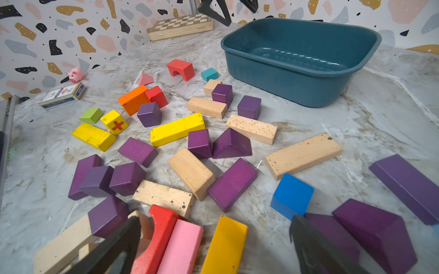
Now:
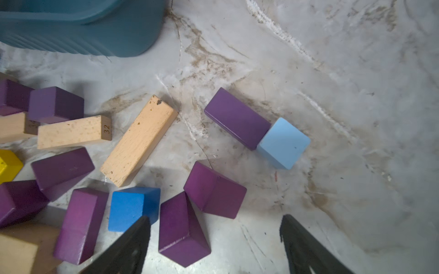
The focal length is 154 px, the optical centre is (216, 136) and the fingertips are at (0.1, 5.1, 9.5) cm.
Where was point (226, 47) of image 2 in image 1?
[397, 131]
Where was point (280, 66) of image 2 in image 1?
out of view
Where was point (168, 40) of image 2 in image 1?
[338, 108]
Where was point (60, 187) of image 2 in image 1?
[227, 151]
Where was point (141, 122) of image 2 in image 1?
[310, 144]
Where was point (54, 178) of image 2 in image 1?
[234, 143]
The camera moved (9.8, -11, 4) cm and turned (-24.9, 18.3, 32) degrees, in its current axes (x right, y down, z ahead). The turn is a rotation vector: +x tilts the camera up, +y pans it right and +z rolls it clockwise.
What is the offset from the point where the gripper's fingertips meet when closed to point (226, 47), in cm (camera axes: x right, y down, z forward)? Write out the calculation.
Match in image 1: (397, 131)
Lens distortion: small
Corrected for the turn = (397, 131) rotated by (24.9, -18.3, -32) degrees = (293, -11)
Parallax in x = 293 - 226 = 67 px
Pixels from centre = 293 - 216 = 77 px
Depth = (focal length * move right - pixels from centre * move ahead) / parallax = (154 * 9.8 - 77 * 4) / 67 = (1509.2 - 308) / 67 = 1201.2 / 67 = 17.9 cm
Right of the camera: about 1.1 cm
Down from the camera: about -9.7 cm
From the fingertips = (right, down, depth) - fingertips = (1.1, -9.7, 17.9) - (0.1, 5.1, 9.5) = (1.0, -14.8, 8.4) cm
Between the fingers? no
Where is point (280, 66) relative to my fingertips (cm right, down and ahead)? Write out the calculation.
Match in image 1: out of view, so can't triangulate
Estimated depth: about 16.6 cm
Right of the camera: about 6.9 cm
Down from the camera: about -7.0 cm
From the fingertips = (right, down, depth) - fingertips = (6.9, -7.0, 16.6) - (0.1, 5.1, 9.5) = (6.8, -12.1, 7.1) cm
Between the fingers? no
